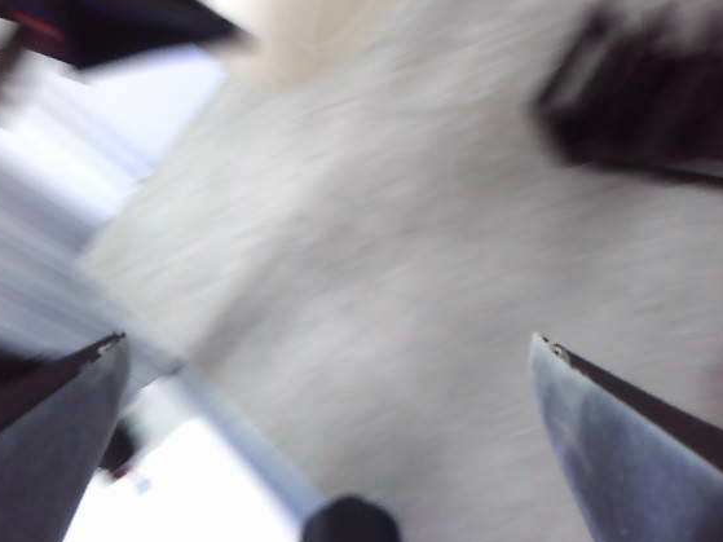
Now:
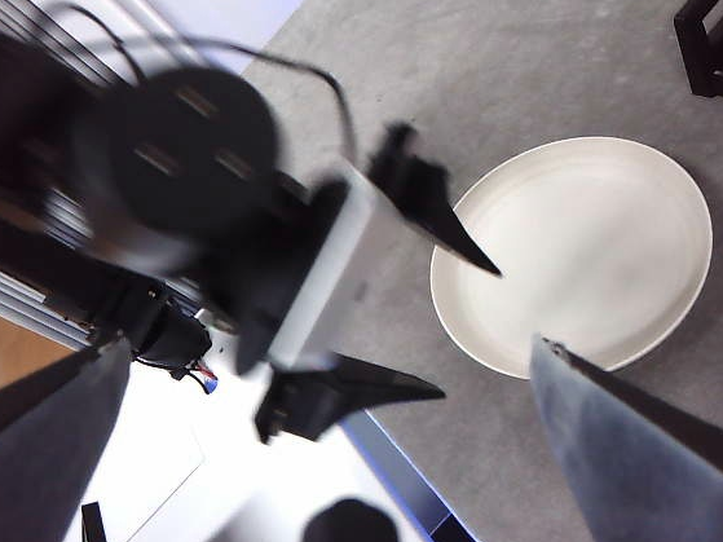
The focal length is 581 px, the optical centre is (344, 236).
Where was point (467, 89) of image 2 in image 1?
[371, 170]
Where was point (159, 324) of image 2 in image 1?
hidden
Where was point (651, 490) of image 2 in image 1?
on the gripper
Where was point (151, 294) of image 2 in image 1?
hidden
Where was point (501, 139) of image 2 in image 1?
[405, 214]
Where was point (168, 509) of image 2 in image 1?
out of view
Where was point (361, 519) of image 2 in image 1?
on the gripper
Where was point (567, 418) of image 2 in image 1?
on the gripper
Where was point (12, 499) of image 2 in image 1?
on the gripper
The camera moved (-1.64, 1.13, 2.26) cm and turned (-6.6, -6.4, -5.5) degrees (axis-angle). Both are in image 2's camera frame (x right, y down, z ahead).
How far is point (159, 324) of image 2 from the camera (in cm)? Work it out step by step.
Same point in image 1: hidden, so can't triangulate
Estimated depth ≈ 57.1 cm
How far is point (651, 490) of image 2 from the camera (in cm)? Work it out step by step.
Same point in image 1: it moves with the camera, so can't triangulate
Estimated depth ≈ 9.4 cm
